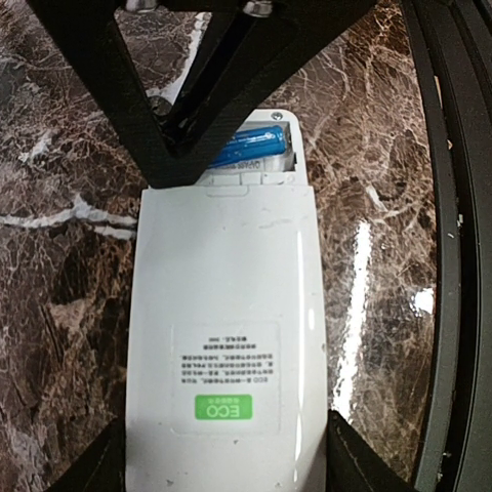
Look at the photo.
If you pan a magnifier downward starting at the photo's top edge, which of the green ECO sticker near x=212, y=407 or the blue battery near x=260, y=142 does it pass over first? -> The blue battery.
If this image loads line by line from the top down, which of the green ECO sticker near x=212, y=407 or the blue battery near x=260, y=142 appears on screen first? -> The blue battery.
